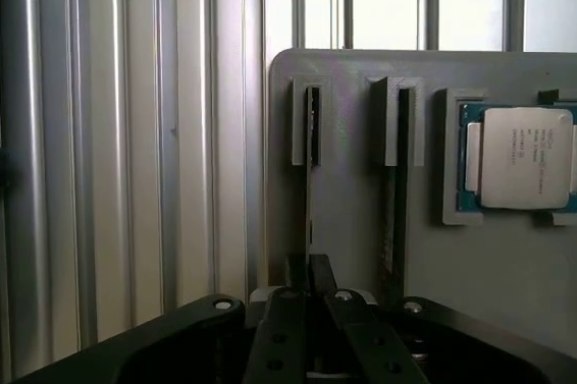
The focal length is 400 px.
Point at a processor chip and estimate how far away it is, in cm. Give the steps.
Location: (525, 172)
Edge pixels: (524, 209), (527, 107)
Apparent size = √((527 − 524)² + (209 − 107)²) = 102 px
Real size ≈ 4.2 cm
Depth = focal length × real size / apparent size = 400 × 4.2 / 102 = 16.5 cm
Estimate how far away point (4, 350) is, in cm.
19.0
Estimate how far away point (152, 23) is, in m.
0.183
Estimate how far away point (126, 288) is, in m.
0.188
